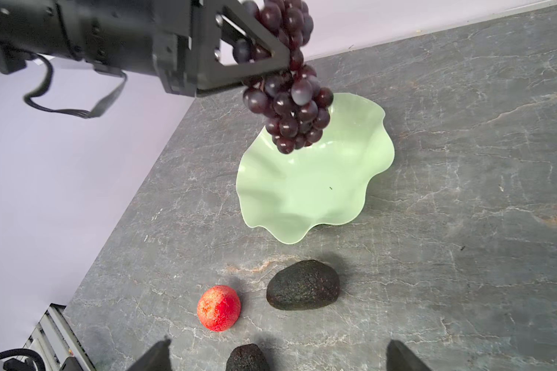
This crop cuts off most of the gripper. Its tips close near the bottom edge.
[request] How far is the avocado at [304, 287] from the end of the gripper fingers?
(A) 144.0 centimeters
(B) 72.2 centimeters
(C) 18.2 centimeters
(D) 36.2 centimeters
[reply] (C) 18.2 centimeters
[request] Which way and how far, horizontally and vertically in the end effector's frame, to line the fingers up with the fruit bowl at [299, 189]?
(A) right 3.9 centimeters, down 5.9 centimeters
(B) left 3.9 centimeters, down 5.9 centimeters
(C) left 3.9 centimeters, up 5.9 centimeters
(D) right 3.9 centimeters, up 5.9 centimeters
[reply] (A) right 3.9 centimeters, down 5.9 centimeters
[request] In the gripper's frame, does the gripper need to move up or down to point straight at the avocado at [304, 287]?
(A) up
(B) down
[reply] (B) down
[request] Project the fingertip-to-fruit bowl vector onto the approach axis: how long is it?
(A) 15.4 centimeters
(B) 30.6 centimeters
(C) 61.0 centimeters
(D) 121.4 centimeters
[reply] (B) 30.6 centimeters
